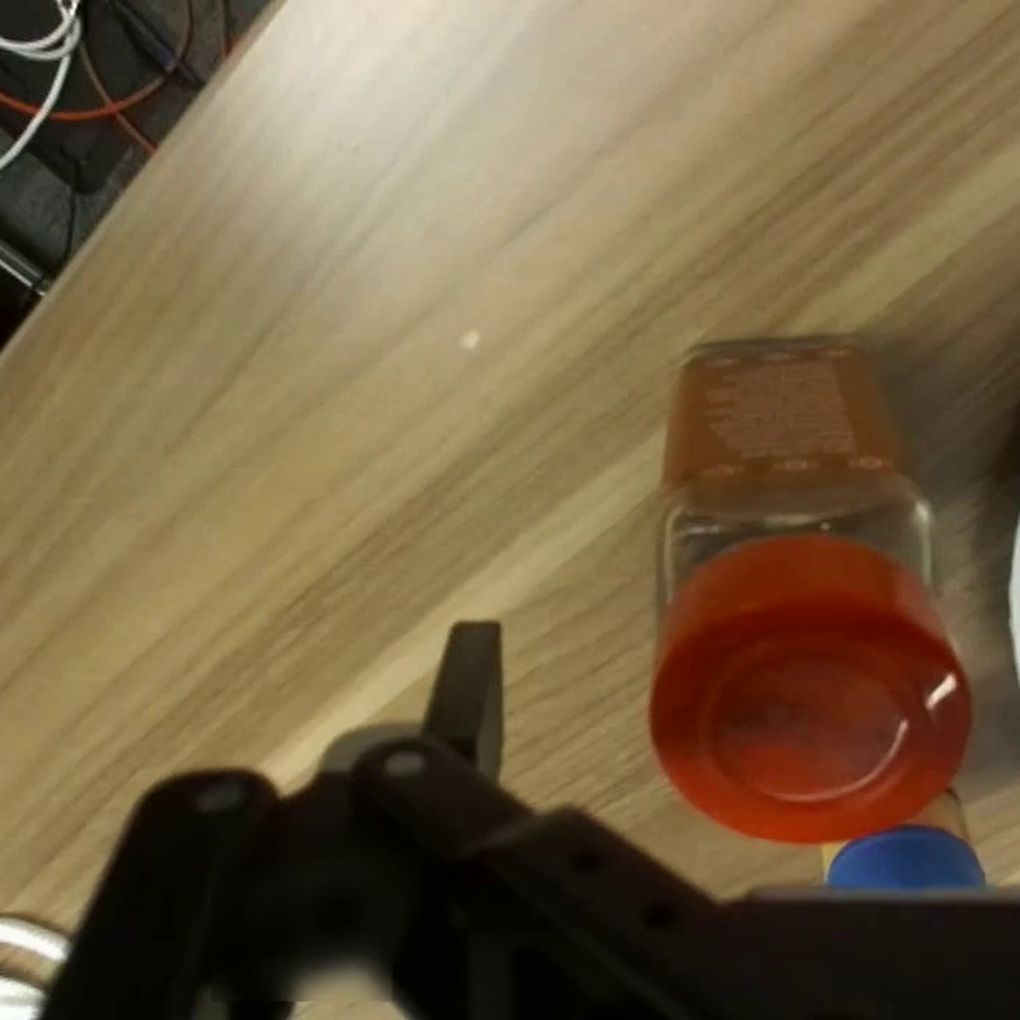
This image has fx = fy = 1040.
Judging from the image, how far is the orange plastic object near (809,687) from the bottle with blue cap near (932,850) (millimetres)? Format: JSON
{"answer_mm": 97}
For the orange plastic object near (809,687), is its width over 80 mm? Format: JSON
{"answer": false}
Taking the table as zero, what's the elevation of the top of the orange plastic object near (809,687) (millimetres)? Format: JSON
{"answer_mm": 107}
